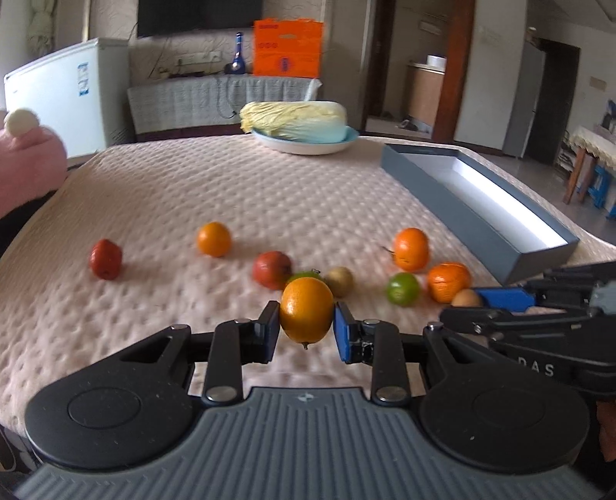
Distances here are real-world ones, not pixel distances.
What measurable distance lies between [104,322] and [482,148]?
334.5 cm

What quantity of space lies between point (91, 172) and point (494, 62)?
3.215 metres

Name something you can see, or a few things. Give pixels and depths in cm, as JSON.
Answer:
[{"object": "red fruit", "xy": [105, 258], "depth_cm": 19.5}, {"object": "bench", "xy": [162, 200], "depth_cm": 32.4}, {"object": "tan round fruit", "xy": [340, 281], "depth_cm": 21.3}, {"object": "brown fruit", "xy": [465, 298], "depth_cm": 17.9}, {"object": "green lime-like fruit", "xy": [402, 289], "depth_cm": 20.7}, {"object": "big orange", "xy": [306, 310], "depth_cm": 13.8}]

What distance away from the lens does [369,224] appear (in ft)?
1.029

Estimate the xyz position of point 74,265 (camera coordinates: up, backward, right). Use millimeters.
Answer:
(-24, -212, -228)

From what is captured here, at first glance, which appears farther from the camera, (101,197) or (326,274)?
(101,197)

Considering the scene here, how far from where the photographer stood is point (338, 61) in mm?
1868

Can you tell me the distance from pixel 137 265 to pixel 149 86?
1.719 meters

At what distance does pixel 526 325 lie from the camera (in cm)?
10.8

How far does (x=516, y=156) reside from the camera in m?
2.773

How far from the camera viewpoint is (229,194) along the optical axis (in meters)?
0.346

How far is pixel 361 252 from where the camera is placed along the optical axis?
0.889 feet

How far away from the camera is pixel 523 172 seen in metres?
2.370

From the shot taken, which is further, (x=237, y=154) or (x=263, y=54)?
(x=263, y=54)

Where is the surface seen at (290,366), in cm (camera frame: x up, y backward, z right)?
(-7.7, -16.4, -1.0)

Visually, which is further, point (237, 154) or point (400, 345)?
point (237, 154)

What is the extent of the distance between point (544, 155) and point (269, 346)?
463.7 cm

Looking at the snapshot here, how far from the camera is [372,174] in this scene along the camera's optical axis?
435mm
